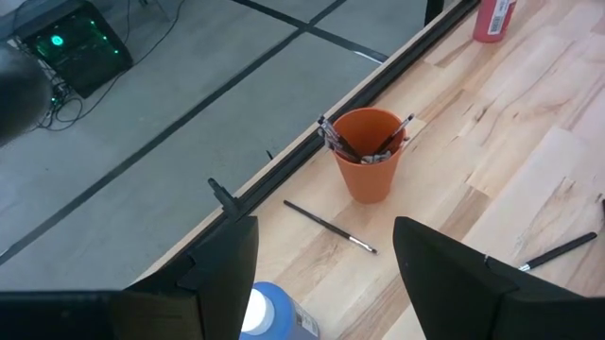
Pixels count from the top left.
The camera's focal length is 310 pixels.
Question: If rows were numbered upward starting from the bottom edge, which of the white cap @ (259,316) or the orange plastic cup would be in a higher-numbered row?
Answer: The orange plastic cup

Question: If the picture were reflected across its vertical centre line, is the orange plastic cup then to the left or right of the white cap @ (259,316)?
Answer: Left

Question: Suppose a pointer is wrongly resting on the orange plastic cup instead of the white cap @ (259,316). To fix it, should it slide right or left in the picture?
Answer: Left

